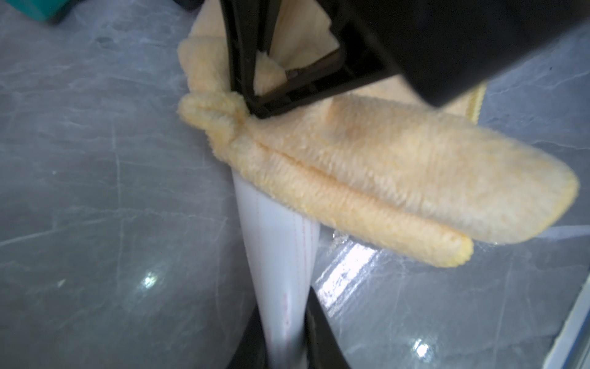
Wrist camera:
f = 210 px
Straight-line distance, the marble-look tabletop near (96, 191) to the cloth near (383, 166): 4.8 inches.
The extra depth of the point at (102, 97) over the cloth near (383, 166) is 1.3 inches.
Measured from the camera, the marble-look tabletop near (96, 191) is 3.7 inches away.
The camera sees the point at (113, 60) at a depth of 4.1 inches.
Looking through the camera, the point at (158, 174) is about 3.9 inches away.
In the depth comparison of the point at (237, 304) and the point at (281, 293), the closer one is the point at (281, 293).
